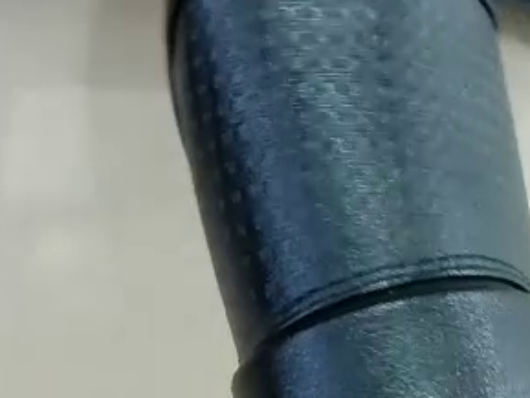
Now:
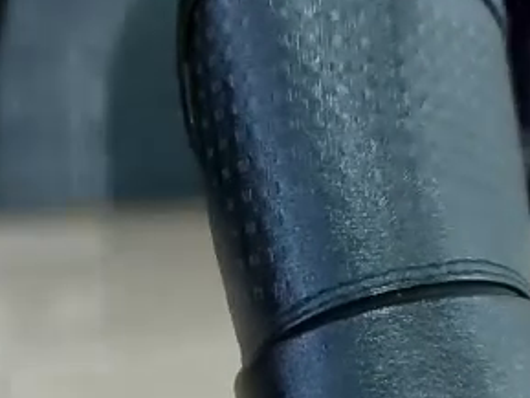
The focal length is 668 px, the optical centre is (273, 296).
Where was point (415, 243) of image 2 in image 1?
moved
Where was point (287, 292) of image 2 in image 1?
moved
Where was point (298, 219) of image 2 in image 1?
moved
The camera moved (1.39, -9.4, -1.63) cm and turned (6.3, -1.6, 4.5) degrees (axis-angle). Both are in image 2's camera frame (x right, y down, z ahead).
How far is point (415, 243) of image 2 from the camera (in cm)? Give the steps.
Same point in image 1: it moved, so can't triangulate
Depth ≈ 10.8 cm
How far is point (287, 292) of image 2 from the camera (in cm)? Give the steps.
Same point in image 1: it moved, so can't triangulate
Depth ≈ 11.1 cm
